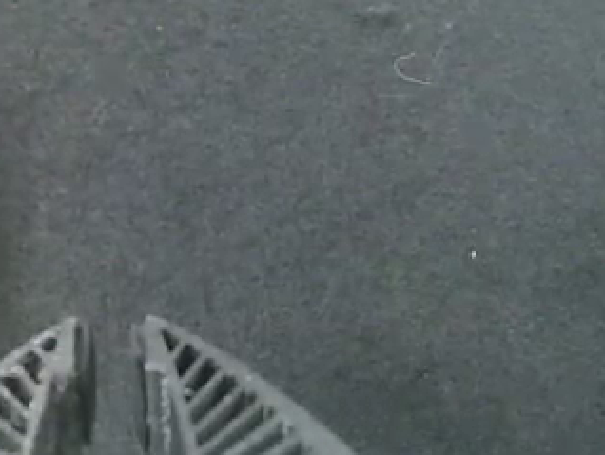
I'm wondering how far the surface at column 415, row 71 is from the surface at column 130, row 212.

approximately 9.1 centimetres

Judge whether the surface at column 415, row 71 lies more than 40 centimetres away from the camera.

no

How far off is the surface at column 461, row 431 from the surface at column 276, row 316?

approximately 4.7 centimetres

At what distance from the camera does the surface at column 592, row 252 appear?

approximately 22.2 centimetres

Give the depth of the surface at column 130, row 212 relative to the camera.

approximately 21.0 centimetres

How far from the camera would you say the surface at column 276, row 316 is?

approximately 20.1 centimetres

